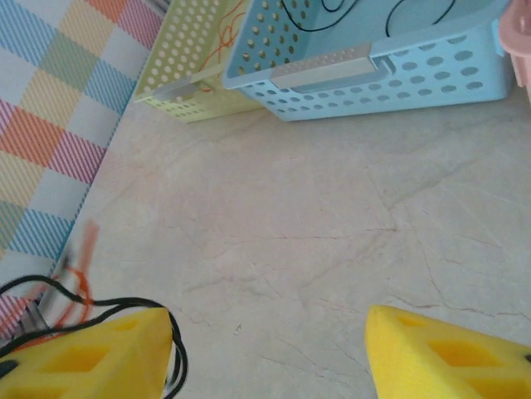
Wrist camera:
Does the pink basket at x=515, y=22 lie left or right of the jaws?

Right.

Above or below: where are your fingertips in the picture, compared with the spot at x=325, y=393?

Above.

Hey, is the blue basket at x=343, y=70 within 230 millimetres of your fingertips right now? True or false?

True.

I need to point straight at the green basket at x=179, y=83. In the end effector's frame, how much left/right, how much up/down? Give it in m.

Left by 0.091 metres, up by 0.031 metres.

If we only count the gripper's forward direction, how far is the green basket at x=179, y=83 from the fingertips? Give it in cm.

About 30.1 centimetres.

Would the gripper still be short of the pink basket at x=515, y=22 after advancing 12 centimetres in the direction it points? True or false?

False.

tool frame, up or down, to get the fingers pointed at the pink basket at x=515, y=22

Up.

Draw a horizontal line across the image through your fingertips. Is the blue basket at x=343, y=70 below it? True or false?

False.

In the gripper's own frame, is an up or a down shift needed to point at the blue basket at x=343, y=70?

Up.

